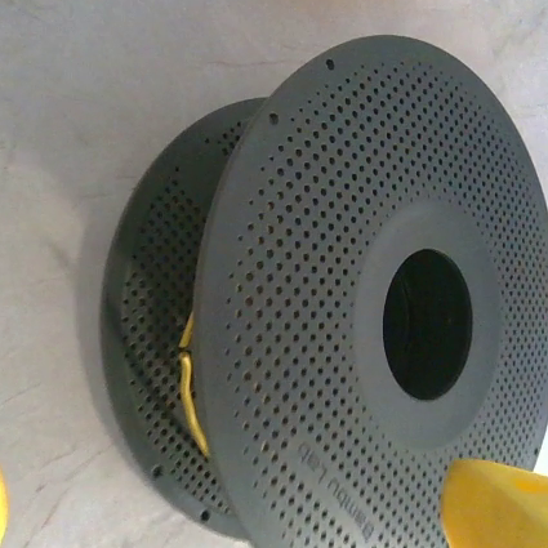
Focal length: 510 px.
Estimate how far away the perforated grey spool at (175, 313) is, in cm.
19.6
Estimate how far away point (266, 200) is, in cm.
13.5
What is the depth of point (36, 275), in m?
0.17
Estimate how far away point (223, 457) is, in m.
0.13
